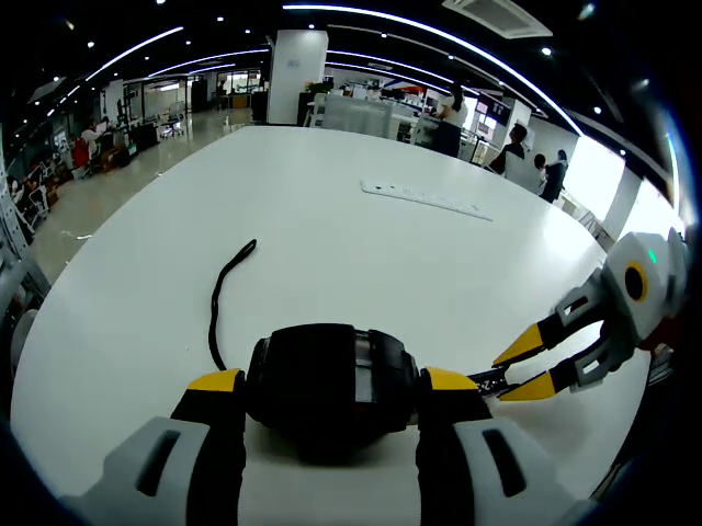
camera range to the tape measure at pixel (330, 363) (m) ... 0.082
camera range to point (229, 307) (m) ... 0.179
camera range to point (402, 239) (m) ... 0.291
camera range to the thin black strap at pixel (215, 302) (m) ... 0.174
camera range to point (393, 250) (m) ... 0.271
camera range to point (244, 212) (m) ... 0.286
